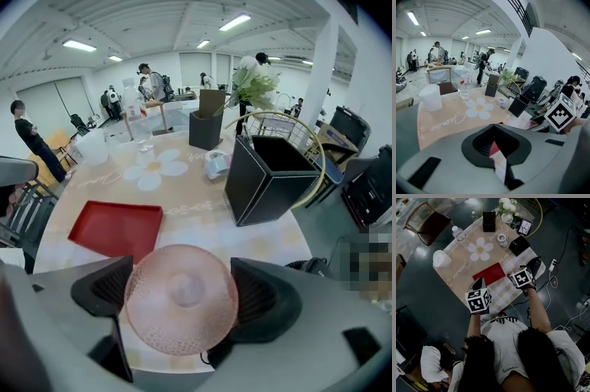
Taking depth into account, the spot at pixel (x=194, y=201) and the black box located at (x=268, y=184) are 0.138 metres apart.
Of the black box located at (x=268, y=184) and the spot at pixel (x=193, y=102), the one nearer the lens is the black box located at (x=268, y=184).
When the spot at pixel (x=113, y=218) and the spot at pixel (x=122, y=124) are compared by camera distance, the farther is the spot at pixel (x=122, y=124).
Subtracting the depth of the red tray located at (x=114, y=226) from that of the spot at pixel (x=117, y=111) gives 2.974 metres.
